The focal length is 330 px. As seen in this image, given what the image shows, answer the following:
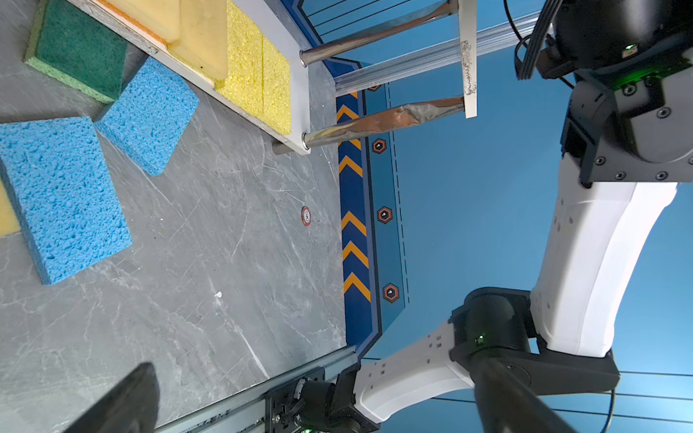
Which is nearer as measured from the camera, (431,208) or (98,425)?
(98,425)

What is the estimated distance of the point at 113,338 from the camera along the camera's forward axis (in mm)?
298

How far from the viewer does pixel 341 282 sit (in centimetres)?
85.4

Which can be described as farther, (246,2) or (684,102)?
(246,2)

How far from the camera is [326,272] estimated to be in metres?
0.76

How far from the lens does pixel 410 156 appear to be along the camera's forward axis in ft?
3.05

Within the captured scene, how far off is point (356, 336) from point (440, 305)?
23.1 cm

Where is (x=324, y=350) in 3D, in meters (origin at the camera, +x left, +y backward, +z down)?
(0.051, -0.716, 0.267)

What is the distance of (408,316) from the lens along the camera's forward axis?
0.86m

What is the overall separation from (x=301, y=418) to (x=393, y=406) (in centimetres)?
17.9

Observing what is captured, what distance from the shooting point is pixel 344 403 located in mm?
500

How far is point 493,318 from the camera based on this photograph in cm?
38.5

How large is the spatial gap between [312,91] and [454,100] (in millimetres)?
431

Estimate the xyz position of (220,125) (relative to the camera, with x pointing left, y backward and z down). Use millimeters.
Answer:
(190, -464, -127)

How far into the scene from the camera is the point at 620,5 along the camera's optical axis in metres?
0.19

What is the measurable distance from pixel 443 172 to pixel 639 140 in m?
0.68

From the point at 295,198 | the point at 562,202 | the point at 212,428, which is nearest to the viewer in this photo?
the point at 562,202

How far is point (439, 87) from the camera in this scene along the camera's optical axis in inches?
36.96

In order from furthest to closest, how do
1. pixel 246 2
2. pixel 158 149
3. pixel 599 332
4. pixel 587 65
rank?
pixel 246 2 → pixel 158 149 → pixel 599 332 → pixel 587 65

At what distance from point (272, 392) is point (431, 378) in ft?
0.82

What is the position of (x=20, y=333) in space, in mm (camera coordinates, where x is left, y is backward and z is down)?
(250, -233, 84)

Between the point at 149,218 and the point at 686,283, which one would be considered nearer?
the point at 149,218

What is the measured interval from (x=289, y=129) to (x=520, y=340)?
0.39 m
